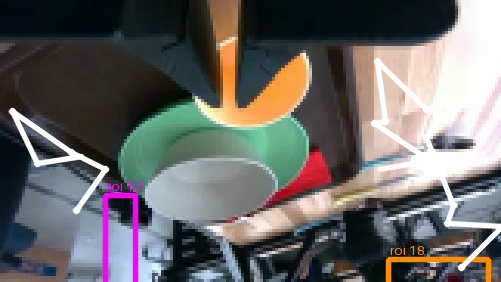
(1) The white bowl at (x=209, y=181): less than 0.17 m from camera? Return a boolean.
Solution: False
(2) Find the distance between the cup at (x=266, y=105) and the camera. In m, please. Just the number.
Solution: 0.22
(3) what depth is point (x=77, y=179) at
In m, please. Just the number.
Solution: 1.87
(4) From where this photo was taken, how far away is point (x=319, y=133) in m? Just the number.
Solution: 0.40
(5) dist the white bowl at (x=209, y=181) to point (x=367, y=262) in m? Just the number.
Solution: 0.27
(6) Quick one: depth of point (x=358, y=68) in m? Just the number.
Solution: 0.31
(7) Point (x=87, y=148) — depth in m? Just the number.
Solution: 0.33
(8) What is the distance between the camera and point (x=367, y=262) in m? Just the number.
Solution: 0.38
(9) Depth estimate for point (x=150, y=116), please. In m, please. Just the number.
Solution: 0.27
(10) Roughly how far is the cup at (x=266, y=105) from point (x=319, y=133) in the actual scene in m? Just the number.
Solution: 0.20
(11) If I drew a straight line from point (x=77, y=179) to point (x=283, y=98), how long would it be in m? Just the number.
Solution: 2.14
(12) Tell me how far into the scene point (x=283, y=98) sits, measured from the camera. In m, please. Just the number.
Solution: 0.21
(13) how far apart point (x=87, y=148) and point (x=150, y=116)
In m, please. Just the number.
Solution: 0.13
